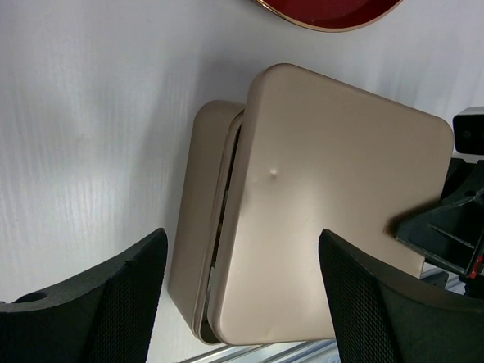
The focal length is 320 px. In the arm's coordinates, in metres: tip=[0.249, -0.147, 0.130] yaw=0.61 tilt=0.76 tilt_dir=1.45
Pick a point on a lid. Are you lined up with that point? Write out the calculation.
Lid: at (333, 156)
Going straight down, the gripper lands at: (159, 178)
Offset right in the image ≈ 0.091 m
Offset up in the image ≈ 0.022 m
Image right, in the arm's axes = (cos(yaw), sin(yaw)) = (cos(0.61), sin(0.61)) = (0.820, 0.573)
Image up, in the arm's axes = (-sin(yaw), cos(yaw)) = (-0.573, 0.820)
Move = offset right · image right + offset up · image up = 0.091 · (0.820, 0.573) + 0.022 · (-0.573, 0.820) = (0.062, 0.070) m
New position = tip + move = (0.249, -0.147) + (0.062, 0.070) = (0.311, -0.077) m
Length of the move = √(0.062² + 0.070²) = 0.094 m
Lined up (within 0.02 m)? 0.094 ≥ 0.02, so no
